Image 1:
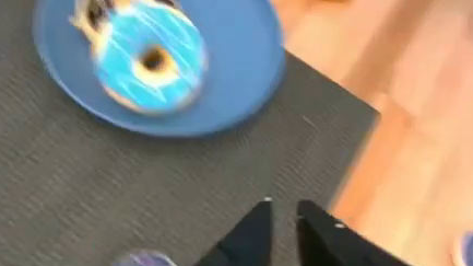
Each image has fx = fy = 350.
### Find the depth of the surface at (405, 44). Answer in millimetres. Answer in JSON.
{"answer_mm": 415}

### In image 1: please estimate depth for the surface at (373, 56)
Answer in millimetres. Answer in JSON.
{"answer_mm": 397}

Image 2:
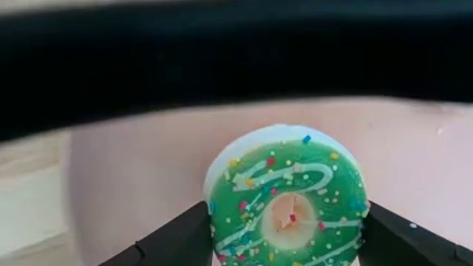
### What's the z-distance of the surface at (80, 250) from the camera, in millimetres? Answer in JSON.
{"answer_mm": 150}

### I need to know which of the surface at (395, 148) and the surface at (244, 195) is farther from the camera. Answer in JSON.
{"answer": "surface at (395, 148)"}

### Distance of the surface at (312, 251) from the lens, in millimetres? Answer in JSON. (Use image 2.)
{"answer_mm": 97}

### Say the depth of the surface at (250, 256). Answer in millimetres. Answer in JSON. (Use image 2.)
{"answer_mm": 97}

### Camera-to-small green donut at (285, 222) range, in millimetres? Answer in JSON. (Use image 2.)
{"answer_mm": 98}

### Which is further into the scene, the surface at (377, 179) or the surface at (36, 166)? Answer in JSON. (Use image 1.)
{"answer": "surface at (377, 179)"}

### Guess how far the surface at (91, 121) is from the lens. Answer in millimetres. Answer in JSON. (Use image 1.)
{"answer_mm": 299}

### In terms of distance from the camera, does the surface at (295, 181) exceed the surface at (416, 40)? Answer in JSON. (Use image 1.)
{"answer": false}

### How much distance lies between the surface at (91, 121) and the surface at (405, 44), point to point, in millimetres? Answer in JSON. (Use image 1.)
{"answer_mm": 354}

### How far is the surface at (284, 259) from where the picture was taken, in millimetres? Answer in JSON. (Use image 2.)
{"answer_mm": 98}

